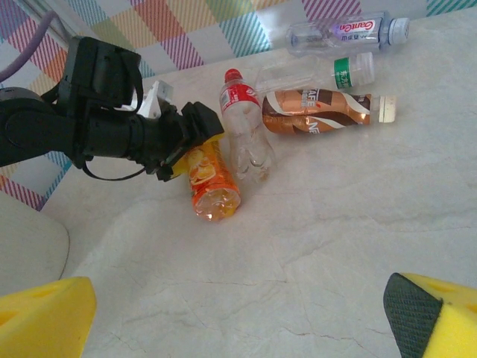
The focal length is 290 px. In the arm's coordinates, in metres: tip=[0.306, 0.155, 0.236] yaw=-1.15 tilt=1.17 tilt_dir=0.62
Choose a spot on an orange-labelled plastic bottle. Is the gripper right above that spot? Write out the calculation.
Orange-labelled plastic bottle: pixel (207, 183)
Where the gripper would land: below the image
Offset right in the image ≈ -0.121 m
Offset up in the image ≈ 0.198 m
Image right, in the arm's axes = (cos(yaw), sin(yaw)) = (cos(-1.15), sin(-1.15)) = (0.408, -0.913)
Image up, in the arm's axes = (-sin(yaw), cos(yaw)) = (0.913, 0.408)
Move = offset right * image right + offset up * image up = -0.121 * (0.408, -0.913) + 0.198 * (0.913, 0.408) = (0.131, 0.191) m
Target = tip + move = (0.306, 0.155) + (0.131, 0.191) = (0.437, 0.346) m
Length of the move = sqrt(0.131^2 + 0.191^2) = 0.232 m
Lined up (within 0.02 m)? 0.232 >= 0.02, so no
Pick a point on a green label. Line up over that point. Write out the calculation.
Green label: pixel (342, 73)
Where the gripper would land: below the image
Offset right in the image ≈ 0.073 m
Offset up in the image ≈ 0.323 m
Image right, in the arm's axes = (cos(yaw), sin(yaw)) = (cos(-1.15), sin(-1.15)) = (0.408, -0.913)
Image up, in the arm's axes = (-sin(yaw), cos(yaw)) = (0.913, 0.408)
Move = offset right * image right + offset up * image up = 0.073 * (0.408, -0.913) + 0.323 * (0.913, 0.408) = (0.325, 0.065) m
Target = tip + move = (0.306, 0.155) + (0.325, 0.065) = (0.631, 0.220) m
Length of the move = sqrt(0.325^2 + 0.065^2) = 0.331 m
Already lined up (within 0.02 m)? 0.331 >= 0.02, so no
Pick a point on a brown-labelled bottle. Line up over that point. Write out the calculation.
Brown-labelled bottle: pixel (317, 110)
Where the gripper would land: below the image
Offset right in the image ≈ 0.030 m
Offset up in the image ≈ 0.265 m
Image right, in the arm's axes = (cos(yaw), sin(yaw)) = (cos(-1.15), sin(-1.15)) = (0.408, -0.913)
Image up, in the arm's axes = (-sin(yaw), cos(yaw)) = (0.913, 0.408)
Move = offset right * image right + offset up * image up = 0.030 * (0.408, -0.913) + 0.265 * (0.913, 0.408) = (0.254, 0.081) m
Target = tip + move = (0.306, 0.155) + (0.254, 0.081) = (0.560, 0.236) m
Length of the move = sqrt(0.254^2 + 0.081^2) = 0.267 m
Already lined up (within 0.02 m)? 0.267 >= 0.02, so no
